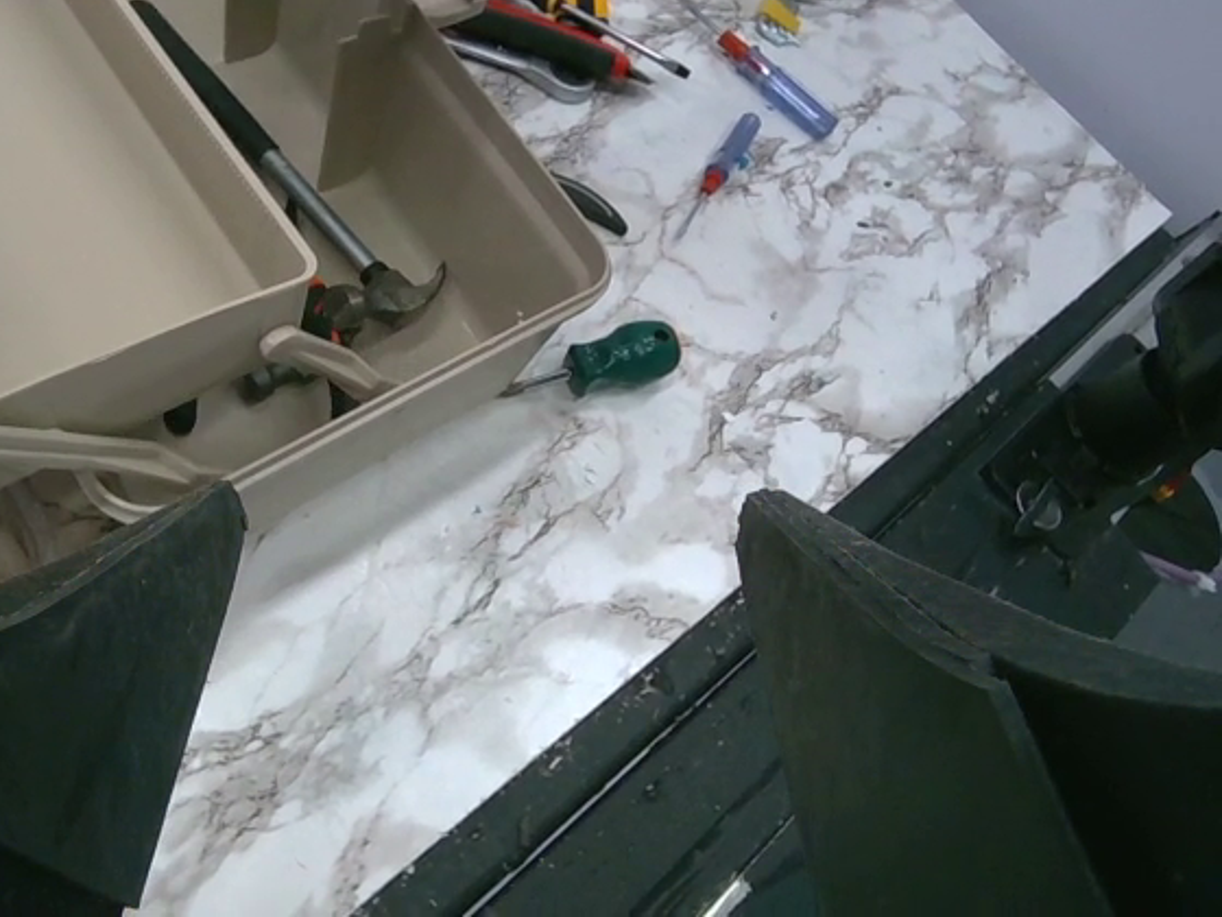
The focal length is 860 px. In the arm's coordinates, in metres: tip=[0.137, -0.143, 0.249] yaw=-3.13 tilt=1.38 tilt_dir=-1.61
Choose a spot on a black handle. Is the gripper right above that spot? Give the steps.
Black handle: pixel (245, 121)
Spot straight below the gripper: (359, 719)
Gap right in the image ~ -0.088 m
Gap up in the image ~ 0.285 m
Image right, in the arm's axes = (cos(yaw), sin(yaw)) = (cos(-3.13), sin(-3.13)) = (-1.000, -0.012)
Image up, in the arm's axes = (-sin(yaw), cos(yaw)) = (0.012, -1.000)
Move = gap right * image right + gap up * image up = -0.088 * (-1.000, -0.012) + 0.285 * (0.012, -1.000) = (0.091, -0.284) m
Target = tip + move = (0.137, -0.143) + (0.091, -0.284) = (0.228, -0.427) m
Distance to move = sqrt(0.091**2 + (-0.284)**2) = 0.298 m
Lined up (within 0.02 m)? 0.298 >= 0.02, so no
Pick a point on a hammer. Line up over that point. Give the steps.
Hammer: pixel (396, 300)
Spot straight below the gripper: (359, 719)
Gap right in the image ~ -0.004 m
Gap up in the image ~ 0.178 m
Image right, in the arm's axes = (cos(yaw), sin(yaw)) = (cos(-3.13), sin(-3.13)) = (-1.000, -0.012)
Image up, in the arm's axes = (-sin(yaw), cos(yaw)) = (0.012, -1.000)
Move = gap right * image right + gap up * image up = -0.004 * (-1.000, -0.012) + 0.178 * (0.012, -1.000) = (0.006, -0.178) m
Target = tip + move = (0.137, -0.143) + (0.006, -0.178) = (0.143, -0.321) m
Distance to move = sqrt(0.006**2 + (-0.178)**2) = 0.178 m
Lined up before moving (within 0.02 m)? 0.178 >= 0.02, so no
